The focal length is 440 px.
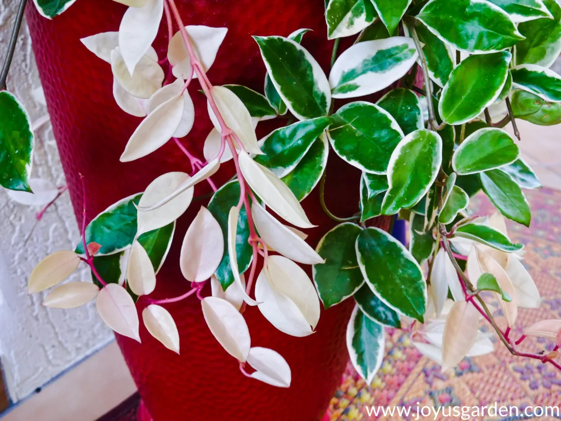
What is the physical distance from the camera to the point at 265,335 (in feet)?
1.13

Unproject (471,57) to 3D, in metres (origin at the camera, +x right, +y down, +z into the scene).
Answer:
(0.11, -0.08, 0.24)

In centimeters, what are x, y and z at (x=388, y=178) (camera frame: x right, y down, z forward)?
(6, -2, 22)

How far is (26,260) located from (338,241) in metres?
0.42

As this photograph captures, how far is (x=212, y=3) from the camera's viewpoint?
23 centimetres

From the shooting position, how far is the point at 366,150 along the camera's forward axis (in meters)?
0.25

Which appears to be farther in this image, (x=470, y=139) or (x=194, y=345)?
(x=194, y=345)

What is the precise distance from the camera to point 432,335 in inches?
16.3

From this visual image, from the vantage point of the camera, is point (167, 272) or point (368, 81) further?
point (167, 272)

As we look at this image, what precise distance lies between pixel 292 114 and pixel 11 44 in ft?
0.51

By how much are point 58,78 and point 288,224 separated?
177mm

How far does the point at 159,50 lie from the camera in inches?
9.7

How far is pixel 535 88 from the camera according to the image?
0.88 feet

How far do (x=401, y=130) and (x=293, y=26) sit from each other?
0.28 feet

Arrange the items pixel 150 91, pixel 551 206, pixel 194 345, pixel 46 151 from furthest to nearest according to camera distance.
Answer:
pixel 551 206, pixel 46 151, pixel 194 345, pixel 150 91

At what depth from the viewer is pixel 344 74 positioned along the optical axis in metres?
0.26

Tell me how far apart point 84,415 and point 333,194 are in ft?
1.60

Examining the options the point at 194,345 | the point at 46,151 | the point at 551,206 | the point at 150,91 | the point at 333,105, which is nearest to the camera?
the point at 150,91

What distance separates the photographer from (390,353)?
0.65 metres

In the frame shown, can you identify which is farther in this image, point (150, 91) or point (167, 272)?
point (167, 272)

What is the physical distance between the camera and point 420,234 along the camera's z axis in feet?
1.14

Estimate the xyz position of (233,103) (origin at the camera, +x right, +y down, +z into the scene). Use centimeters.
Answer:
(-2, -5, 21)

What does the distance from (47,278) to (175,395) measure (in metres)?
0.18
